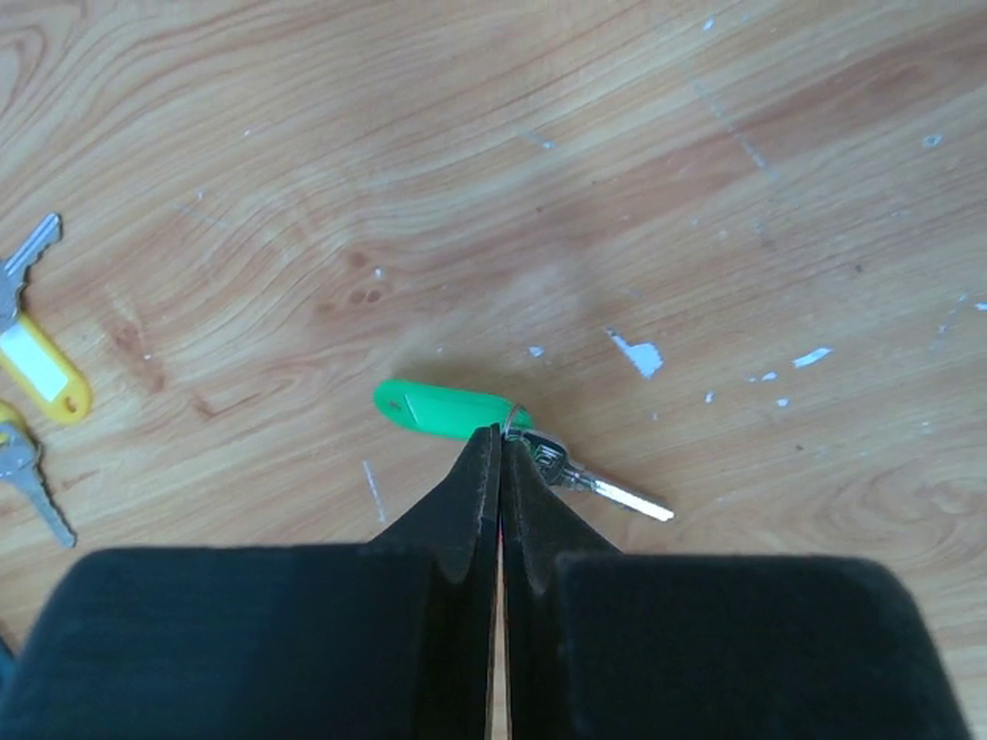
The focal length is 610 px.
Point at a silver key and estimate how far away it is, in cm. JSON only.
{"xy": [19, 454], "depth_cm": 22.5}
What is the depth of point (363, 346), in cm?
18.2
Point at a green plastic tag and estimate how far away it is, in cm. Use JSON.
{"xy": [429, 409], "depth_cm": 16.9}
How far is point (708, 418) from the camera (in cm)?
16.0
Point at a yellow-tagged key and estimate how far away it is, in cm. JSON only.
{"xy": [42, 370], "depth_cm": 21.4}
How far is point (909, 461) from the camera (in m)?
0.150
